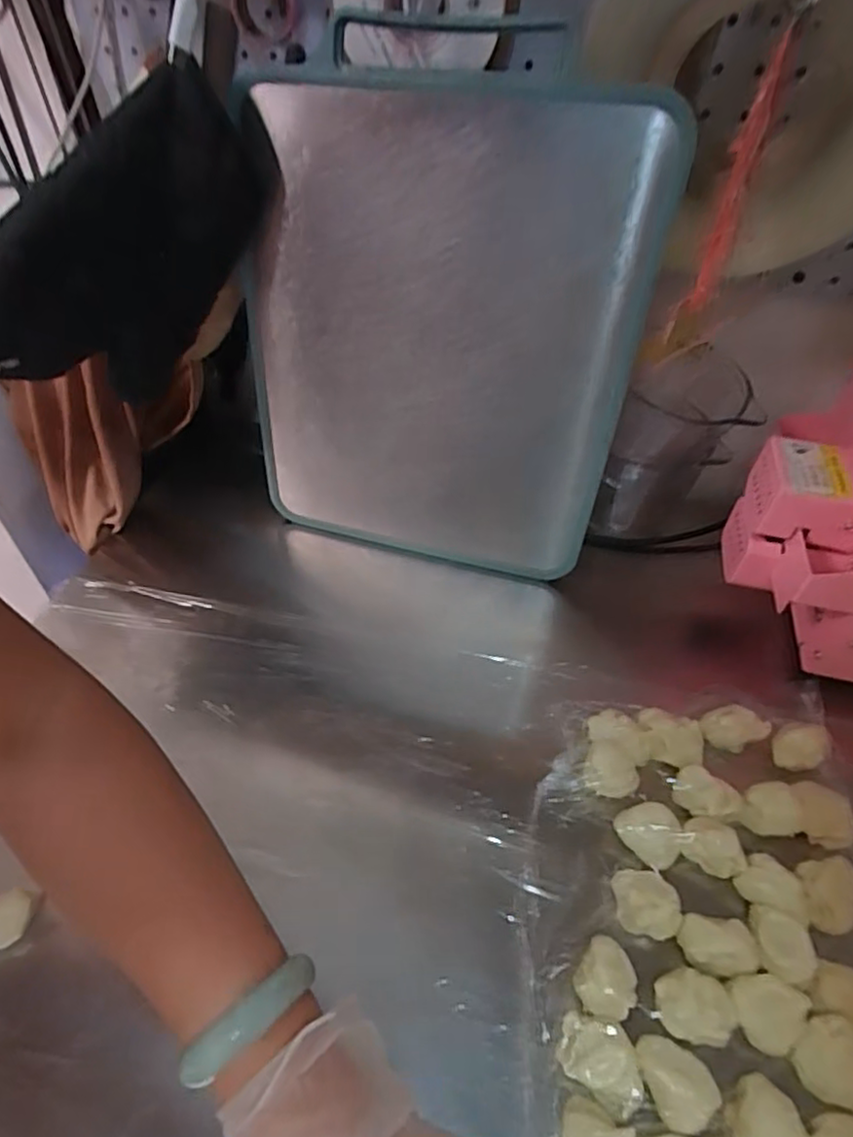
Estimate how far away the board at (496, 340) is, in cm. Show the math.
Endpoints: (467, 74), (467, 566)
Actual span ≈ 36.4 cm
Span in pixels = 566 - 74 = 492 px
Focal length ≈ 640 px
Distance from the camera = focal length × actual span / span in pixels = 640 × 36.4 / 492 = 47.3 cm
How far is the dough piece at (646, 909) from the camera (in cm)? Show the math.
Endpoints: (647, 870), (647, 939)
Actual span ≈ 4.1 cm
Span in pixels = 939 - 870 = 69 px
Distance from the camera = focal length × actual span / span in pixels = 640 × 4.1 / 69 = 38.0 cm
